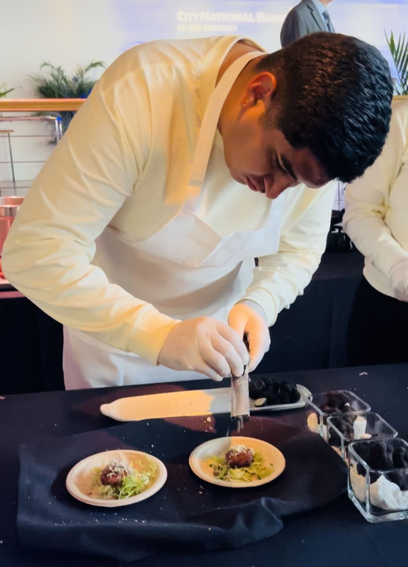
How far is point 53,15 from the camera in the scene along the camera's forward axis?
6859 millimetres

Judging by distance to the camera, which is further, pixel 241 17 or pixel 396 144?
pixel 241 17

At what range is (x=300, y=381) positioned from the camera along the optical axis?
47.6 inches

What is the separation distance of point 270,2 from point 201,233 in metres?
6.86

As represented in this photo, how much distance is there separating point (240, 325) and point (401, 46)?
5.01ft

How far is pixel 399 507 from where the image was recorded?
0.76m

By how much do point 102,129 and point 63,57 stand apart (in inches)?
276

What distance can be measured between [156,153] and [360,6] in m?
7.11

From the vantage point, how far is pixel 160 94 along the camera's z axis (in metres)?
0.92

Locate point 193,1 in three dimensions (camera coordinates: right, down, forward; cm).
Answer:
(-14, -358, 682)

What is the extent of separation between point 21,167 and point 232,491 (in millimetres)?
7191

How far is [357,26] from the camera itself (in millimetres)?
6965

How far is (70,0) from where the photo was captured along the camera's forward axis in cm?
685

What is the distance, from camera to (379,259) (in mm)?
1500

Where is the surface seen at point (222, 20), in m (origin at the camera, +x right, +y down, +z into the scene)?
(0.24, -3.32, 6.78)

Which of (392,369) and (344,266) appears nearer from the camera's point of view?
(392,369)

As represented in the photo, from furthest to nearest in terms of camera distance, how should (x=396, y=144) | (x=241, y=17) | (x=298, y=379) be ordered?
(x=241, y=17), (x=396, y=144), (x=298, y=379)

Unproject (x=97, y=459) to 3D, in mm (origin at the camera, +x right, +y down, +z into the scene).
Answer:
(-178, 293, 897)

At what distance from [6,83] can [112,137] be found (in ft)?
23.3

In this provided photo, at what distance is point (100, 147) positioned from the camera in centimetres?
88

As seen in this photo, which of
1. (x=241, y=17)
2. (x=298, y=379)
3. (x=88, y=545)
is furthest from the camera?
(x=241, y=17)

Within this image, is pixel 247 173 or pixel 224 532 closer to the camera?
pixel 224 532

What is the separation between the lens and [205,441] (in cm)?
96
